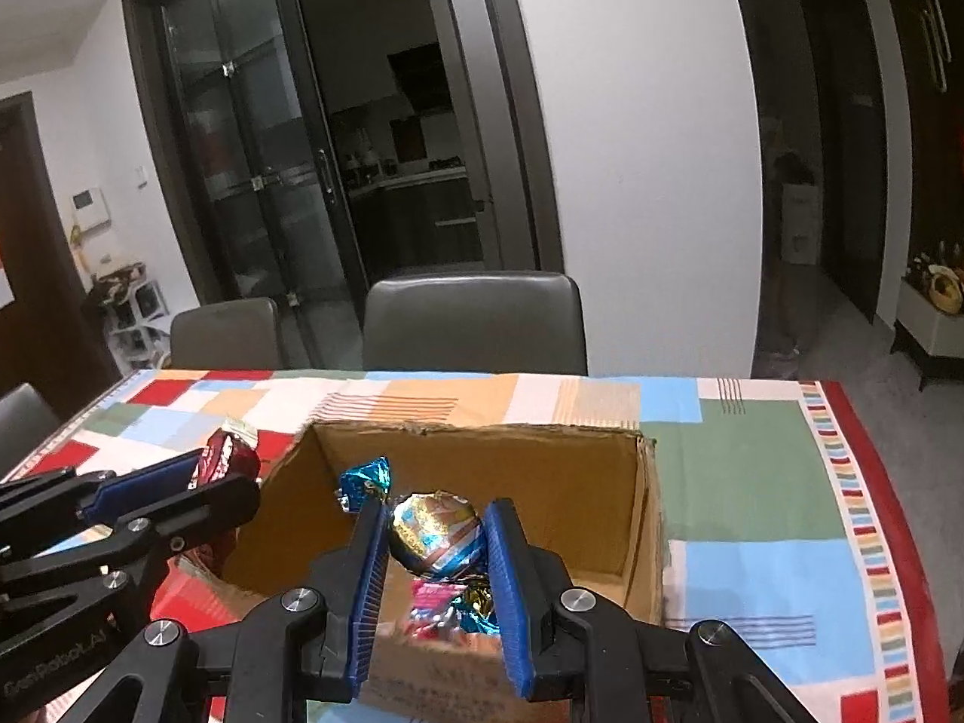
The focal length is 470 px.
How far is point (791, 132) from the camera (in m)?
2.157
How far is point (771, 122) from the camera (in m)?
2.286
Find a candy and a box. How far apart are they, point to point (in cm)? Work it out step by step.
Candy: pixel (436, 535), depth ≈ 11.2 cm
Box: pixel (582, 488), depth ≈ 27.9 cm
Offset across the image ≈ 9.6 cm
Depth offset = 27.9 − 11.2 = 16.7 cm
Distance = √(offset across the image² + depth offset²) = √(9.6² + 16.7²) = 19.3 cm
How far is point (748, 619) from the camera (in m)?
0.254
